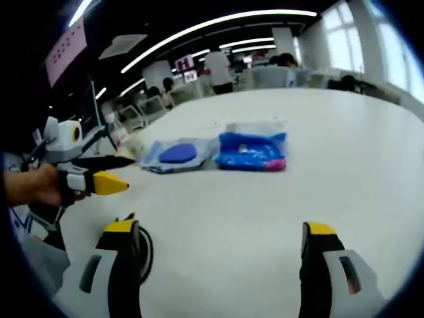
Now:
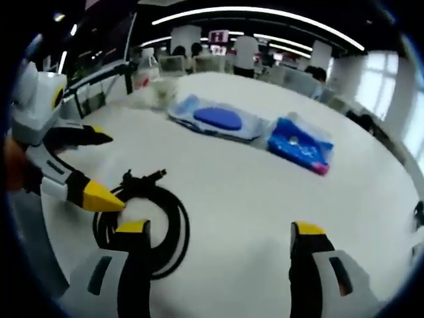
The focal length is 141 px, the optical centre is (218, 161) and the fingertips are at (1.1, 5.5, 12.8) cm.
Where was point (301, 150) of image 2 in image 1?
[252, 154]
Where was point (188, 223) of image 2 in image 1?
[153, 254]
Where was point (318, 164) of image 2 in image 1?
[271, 162]
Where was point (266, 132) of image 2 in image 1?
[214, 152]
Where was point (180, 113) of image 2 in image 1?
[148, 162]
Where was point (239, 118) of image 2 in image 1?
[194, 148]
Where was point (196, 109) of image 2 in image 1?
[160, 153]
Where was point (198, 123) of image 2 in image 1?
[161, 165]
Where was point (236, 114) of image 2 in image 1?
[191, 145]
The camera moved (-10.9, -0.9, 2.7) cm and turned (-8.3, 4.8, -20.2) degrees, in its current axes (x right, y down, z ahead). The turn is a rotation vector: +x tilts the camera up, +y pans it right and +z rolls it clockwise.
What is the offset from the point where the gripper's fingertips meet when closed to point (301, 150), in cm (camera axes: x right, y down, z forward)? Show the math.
Match in image 1: (252, 154)
Lens distortion: too large to triangulate
Estimated depth ~ 23.2 cm
Right of the camera ~ 15.8 cm
Down from the camera ~ -2.1 cm
Offset = (right, down, depth) - fingertips = (15.8, -2.1, 23.2) - (1.1, 5.5, 12.8) = (14.7, -7.6, 10.4) cm
Would closing now pinch that exact spot? no
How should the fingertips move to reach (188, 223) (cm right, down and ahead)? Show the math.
Match in image 1: (153, 254)
Lens distortion: too large to triangulate
Estimated depth ~ 13.5 cm
Right of the camera ~ -3.1 cm
Down from the camera ~ 6.5 cm
Offset = (right, down, depth) - fingertips = (-3.1, 6.5, 13.5) - (1.1, 5.5, 12.8) = (-4.2, 1.0, 0.7) cm
Would closing now pinch that exact spot? maybe
